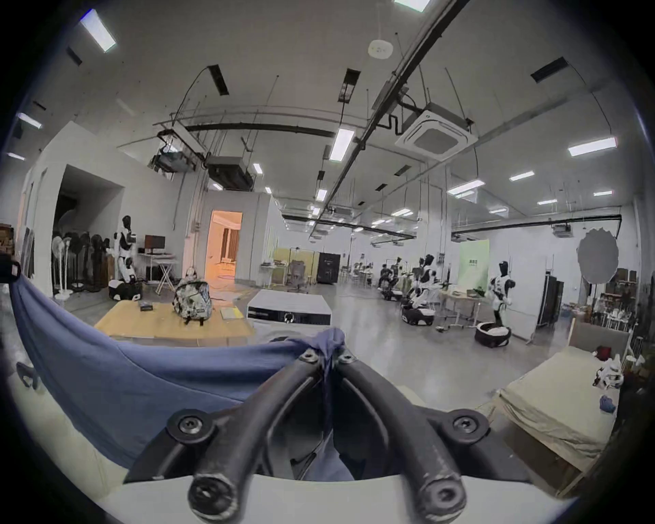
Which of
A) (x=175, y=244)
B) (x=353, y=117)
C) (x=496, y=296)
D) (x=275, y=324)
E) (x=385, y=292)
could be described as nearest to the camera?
(x=275, y=324)

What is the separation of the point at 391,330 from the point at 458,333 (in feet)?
4.863

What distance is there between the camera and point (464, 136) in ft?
6.683

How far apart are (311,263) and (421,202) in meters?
4.800

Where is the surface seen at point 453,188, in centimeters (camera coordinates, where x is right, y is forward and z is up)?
(333.8, 420.7, 196.4)

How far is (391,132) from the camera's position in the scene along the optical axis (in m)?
4.658

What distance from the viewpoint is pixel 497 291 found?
2475 millimetres

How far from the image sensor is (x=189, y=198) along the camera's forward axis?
15.635 ft

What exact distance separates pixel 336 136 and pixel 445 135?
187.4cm

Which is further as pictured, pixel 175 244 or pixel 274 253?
pixel 274 253

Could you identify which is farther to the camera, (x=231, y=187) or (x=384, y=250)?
(x=384, y=250)

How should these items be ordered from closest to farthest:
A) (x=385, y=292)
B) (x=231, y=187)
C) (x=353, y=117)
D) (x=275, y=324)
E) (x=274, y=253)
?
1. (x=275, y=324)
2. (x=353, y=117)
3. (x=231, y=187)
4. (x=385, y=292)
5. (x=274, y=253)

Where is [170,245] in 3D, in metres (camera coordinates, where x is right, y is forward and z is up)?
(-4.714, 4.594, 0.505)

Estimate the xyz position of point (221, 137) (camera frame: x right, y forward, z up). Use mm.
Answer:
(-3489, 4917, 4122)

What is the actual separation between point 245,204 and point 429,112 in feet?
18.669

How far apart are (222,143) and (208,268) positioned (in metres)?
4.368

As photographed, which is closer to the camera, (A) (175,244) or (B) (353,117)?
(B) (353,117)

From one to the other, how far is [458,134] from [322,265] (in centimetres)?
644.4

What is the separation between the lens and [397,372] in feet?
6.554

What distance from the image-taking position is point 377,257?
7.774 meters

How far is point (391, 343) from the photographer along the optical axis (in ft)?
9.358

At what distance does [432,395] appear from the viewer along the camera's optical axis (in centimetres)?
150.1

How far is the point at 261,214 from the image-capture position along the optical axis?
596.8cm
